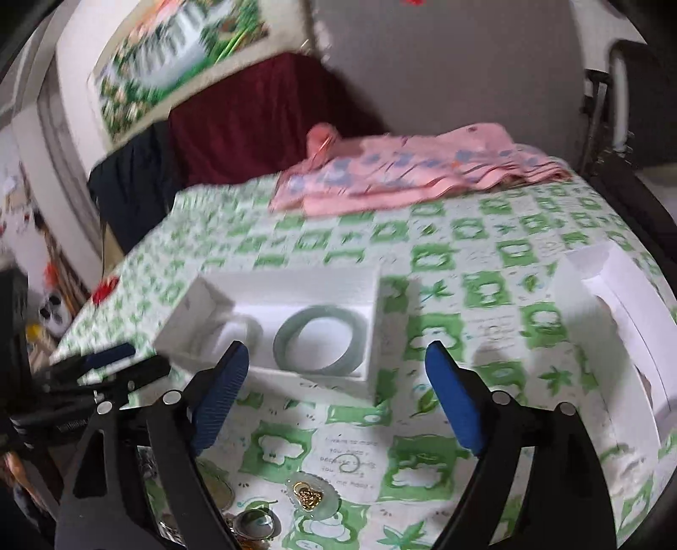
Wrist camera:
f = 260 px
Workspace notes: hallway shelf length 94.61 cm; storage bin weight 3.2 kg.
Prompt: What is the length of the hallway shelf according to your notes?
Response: 94.61 cm

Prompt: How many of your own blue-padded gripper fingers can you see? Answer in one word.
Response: Two

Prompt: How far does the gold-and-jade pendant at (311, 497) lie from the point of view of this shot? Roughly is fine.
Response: The camera is 11 centimetres from the gold-and-jade pendant at (311, 497).

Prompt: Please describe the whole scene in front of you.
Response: You are looking over a bed or table covered with a green and white patterned cloth, with white open boxes and small jewellery-like items on it. A folded pink cloth lies toward the back, with dark fabrics draped behind it and a colourful landscape picture on the wall. Another black gripper-like device reaches in from the left.

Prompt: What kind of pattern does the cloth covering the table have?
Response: It has green patches with white shapes in them, along with green leaf designs, on a white background.

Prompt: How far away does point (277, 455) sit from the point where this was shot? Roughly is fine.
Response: It's about 14 centimetres away.

